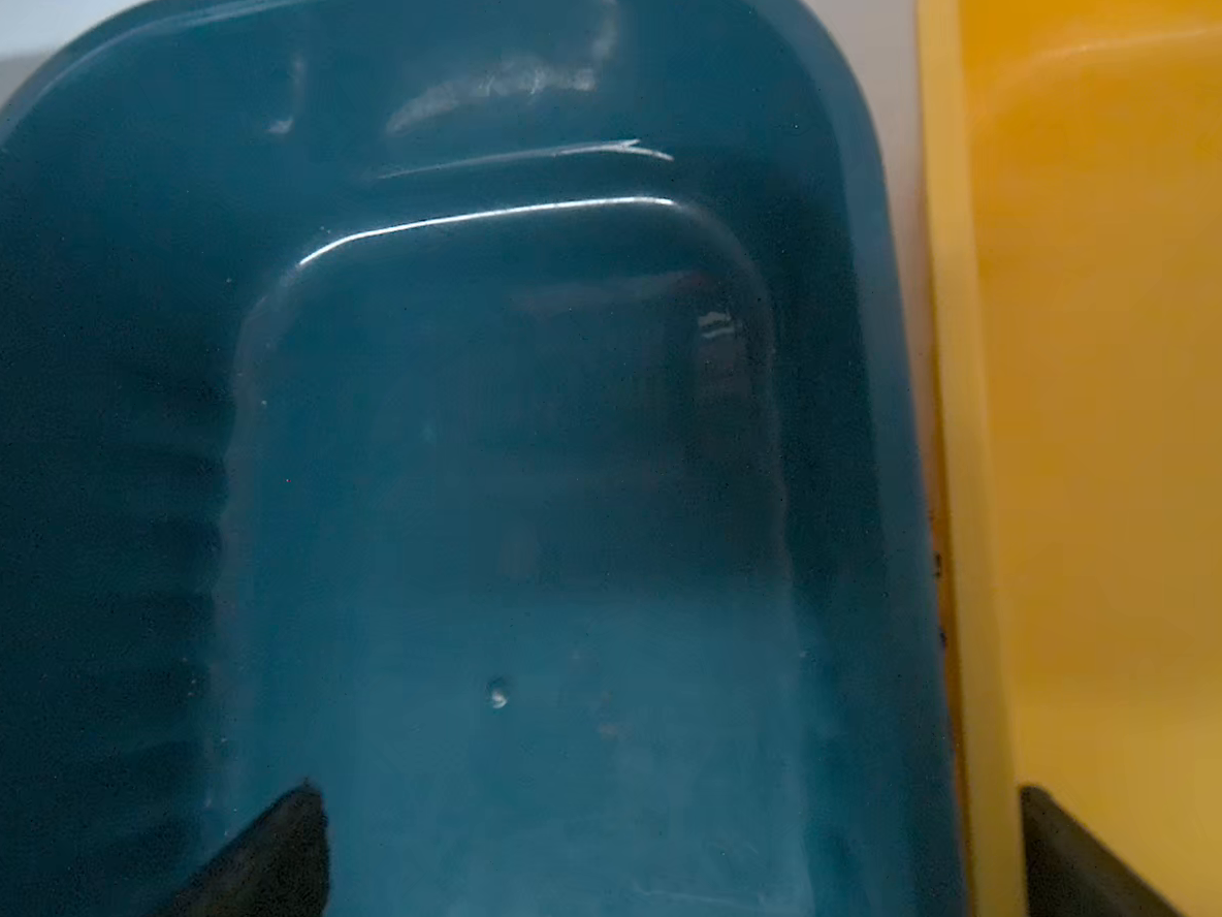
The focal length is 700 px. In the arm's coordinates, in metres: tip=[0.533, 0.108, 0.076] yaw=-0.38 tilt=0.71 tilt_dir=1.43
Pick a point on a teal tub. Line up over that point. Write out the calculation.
Teal tub: pixel (427, 567)
Where the gripper would land: (709, 738)
Gap right in the image ~ -0.065 m
Gap up in the image ~ 0.033 m
Image right, in the arm's axes = (cos(yaw), sin(yaw)) = (cos(-0.38), sin(-0.38)) = (0.929, -0.371)
Image up, in the arm's axes = (-sin(yaw), cos(yaw)) = (0.371, 0.929)
Move = gap right * image right + gap up * image up = -0.065 * (0.929, -0.371) + 0.033 * (0.371, 0.929) = (-0.048, 0.055) m
Goal = tip + move = (0.533, 0.108) + (-0.048, 0.055) = (0.485, 0.163) m
Length of the move = sqrt((-0.048)**2 + 0.055**2) = 0.073 m
Lined up already (within 0.02 m)? 0.073 >= 0.02, so no
